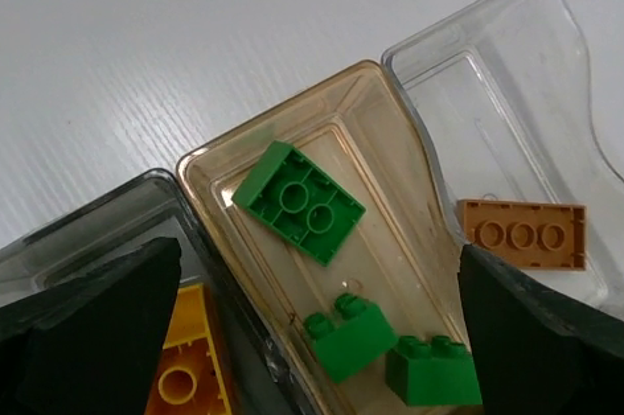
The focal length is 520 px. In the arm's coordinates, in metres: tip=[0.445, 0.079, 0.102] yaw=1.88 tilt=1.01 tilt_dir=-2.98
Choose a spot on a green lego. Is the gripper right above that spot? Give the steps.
Green lego: pixel (286, 189)
Going straight down, the gripper lands at: (280, 254)
Offset right in the picture ≈ -0.001 m
Offset up in the picture ≈ 0.027 m
Picture right, in the arm's axes = (cos(yaw), sin(yaw)) = (cos(1.88), sin(1.88)) = (-0.304, 0.953)
Picture up, in the arm's axes = (-sin(yaw), cos(yaw)) = (-0.953, -0.304)
Move = offset right × picture right + offset up × picture up = -0.001 × (-0.304, 0.953) + 0.027 × (-0.953, -0.304) = (-0.025, -0.009) m
Goal = tip + move = (0.445, 0.079) + (-0.025, -0.009) = (0.420, 0.070) m
Distance to move = √((-0.025)² + (-0.009)²) = 0.027 m
Lined up (within 0.02 m)? 0.027 ≥ 0.02, so no
